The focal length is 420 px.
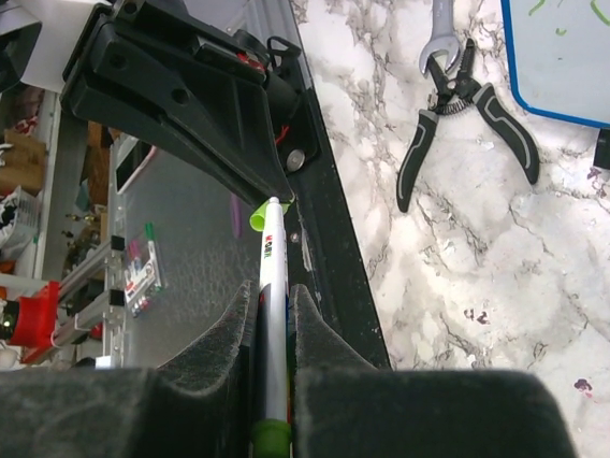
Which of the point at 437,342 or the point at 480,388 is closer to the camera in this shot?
the point at 480,388

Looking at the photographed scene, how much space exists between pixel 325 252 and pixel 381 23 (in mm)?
280

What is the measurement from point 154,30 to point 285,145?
33.8 cm

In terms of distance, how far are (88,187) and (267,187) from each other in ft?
8.38

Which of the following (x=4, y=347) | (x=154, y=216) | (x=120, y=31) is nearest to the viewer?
(x=120, y=31)

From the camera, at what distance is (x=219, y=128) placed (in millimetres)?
228

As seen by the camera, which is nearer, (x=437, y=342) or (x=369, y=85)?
(x=437, y=342)

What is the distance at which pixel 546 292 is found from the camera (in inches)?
12.35

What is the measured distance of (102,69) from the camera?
7.86 inches

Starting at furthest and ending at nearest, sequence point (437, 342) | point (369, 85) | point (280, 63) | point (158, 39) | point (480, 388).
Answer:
1. point (280, 63)
2. point (369, 85)
3. point (437, 342)
4. point (158, 39)
5. point (480, 388)

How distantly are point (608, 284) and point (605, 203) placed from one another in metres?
0.06

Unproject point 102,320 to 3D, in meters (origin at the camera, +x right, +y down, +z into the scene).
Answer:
(-0.394, 0.179, 0.803)

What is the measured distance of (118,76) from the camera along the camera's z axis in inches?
8.07

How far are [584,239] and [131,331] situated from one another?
0.68 m

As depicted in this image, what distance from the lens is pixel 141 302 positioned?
0.71m

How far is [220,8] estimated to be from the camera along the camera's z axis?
0.73 metres

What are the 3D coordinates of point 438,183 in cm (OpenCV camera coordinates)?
(12.5, -4.3, 39.8)

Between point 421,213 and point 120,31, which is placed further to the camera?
point 421,213

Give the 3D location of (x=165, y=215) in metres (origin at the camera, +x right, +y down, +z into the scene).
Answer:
(-0.246, -0.023, 0.740)

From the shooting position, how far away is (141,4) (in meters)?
0.20

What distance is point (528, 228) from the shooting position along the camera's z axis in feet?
1.09

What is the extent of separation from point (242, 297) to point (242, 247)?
44.8cm

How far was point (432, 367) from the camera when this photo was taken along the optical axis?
35.7 centimetres
